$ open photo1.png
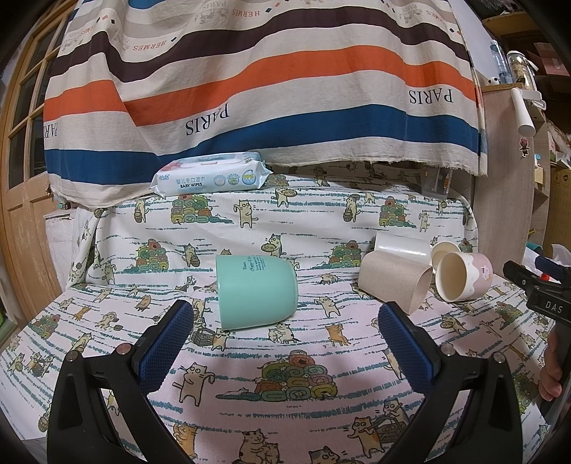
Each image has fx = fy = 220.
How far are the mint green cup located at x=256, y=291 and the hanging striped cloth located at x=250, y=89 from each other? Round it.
roughly 15 inches
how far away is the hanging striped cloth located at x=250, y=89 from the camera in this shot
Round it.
roughly 14 inches
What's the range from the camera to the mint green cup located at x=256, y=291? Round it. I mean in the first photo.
roughly 9 inches
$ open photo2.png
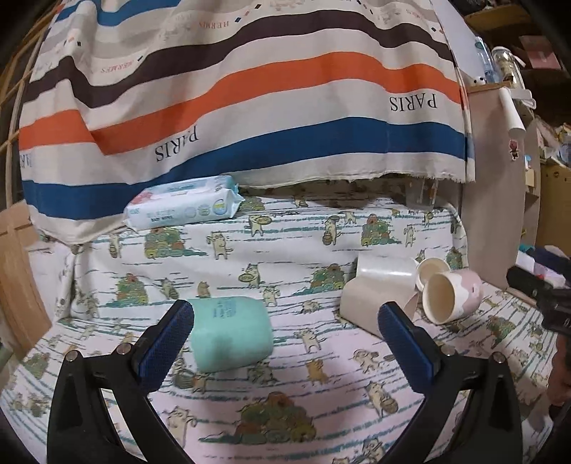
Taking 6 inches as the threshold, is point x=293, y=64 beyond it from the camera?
yep
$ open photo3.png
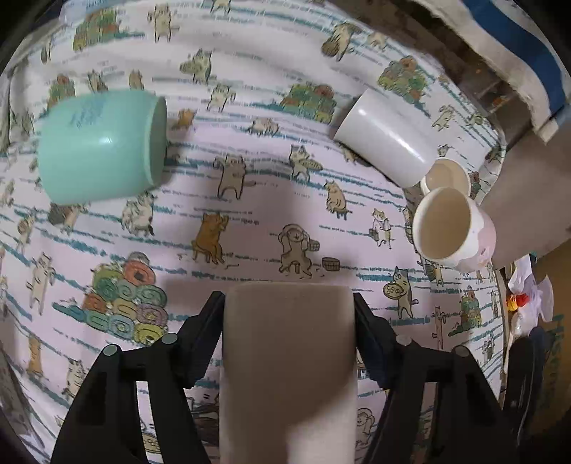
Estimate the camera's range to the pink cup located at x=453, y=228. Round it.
roughly 7 inches
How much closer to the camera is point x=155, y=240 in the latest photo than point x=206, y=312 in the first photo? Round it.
5 inches
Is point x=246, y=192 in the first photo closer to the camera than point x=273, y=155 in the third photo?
nope
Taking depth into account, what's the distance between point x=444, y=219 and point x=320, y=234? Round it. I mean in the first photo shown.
roughly 13 inches
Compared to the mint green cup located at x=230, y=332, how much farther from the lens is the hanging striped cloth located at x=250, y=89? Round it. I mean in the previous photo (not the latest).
roughly 5 inches
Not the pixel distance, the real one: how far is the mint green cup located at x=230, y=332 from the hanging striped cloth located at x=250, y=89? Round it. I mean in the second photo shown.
roughly 16 inches
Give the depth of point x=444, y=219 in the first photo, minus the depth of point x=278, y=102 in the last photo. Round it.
8 inches
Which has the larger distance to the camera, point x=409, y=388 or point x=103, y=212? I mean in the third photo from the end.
point x=103, y=212
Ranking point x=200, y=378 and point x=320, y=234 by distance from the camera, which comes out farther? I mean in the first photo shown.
point x=320, y=234
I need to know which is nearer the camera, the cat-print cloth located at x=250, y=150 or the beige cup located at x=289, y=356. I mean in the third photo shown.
the beige cup
